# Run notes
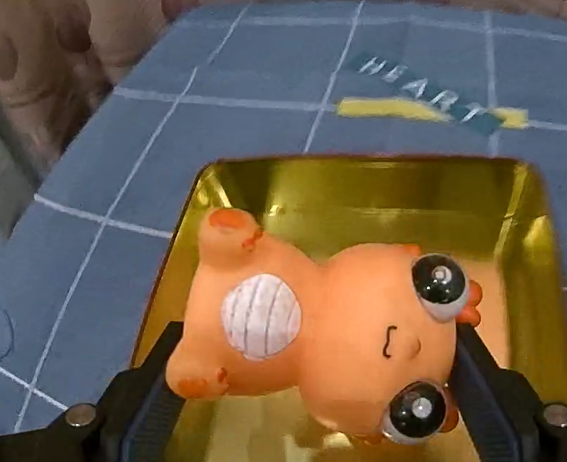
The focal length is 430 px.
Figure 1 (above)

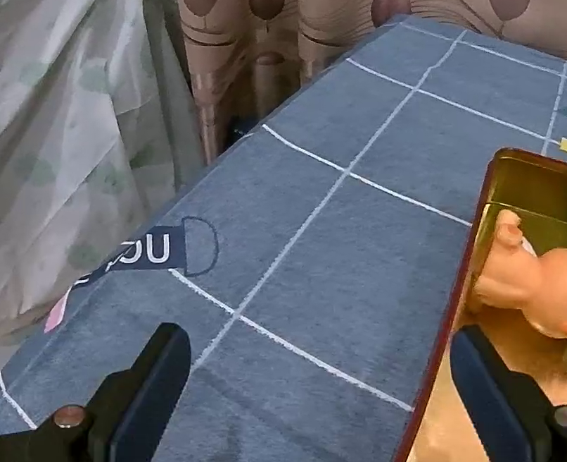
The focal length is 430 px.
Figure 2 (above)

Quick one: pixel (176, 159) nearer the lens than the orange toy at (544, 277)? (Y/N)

N.

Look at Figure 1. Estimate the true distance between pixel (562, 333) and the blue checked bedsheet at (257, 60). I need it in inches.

Between pixel (562, 333) and the blue checked bedsheet at (257, 60), the distance is 12.7 inches.

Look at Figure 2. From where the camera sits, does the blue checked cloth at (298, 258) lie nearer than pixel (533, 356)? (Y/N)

N.

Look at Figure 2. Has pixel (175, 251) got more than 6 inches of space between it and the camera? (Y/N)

Y.

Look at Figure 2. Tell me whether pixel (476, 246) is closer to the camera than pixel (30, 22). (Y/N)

Y.

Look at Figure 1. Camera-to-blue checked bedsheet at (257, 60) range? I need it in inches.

The camera depth at the blue checked bedsheet at (257, 60) is 14.2 inches.

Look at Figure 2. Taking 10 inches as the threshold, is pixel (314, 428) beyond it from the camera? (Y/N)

N.

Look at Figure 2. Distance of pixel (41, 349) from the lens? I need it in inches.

Pixel (41, 349) has a depth from the camera of 8.7 inches.

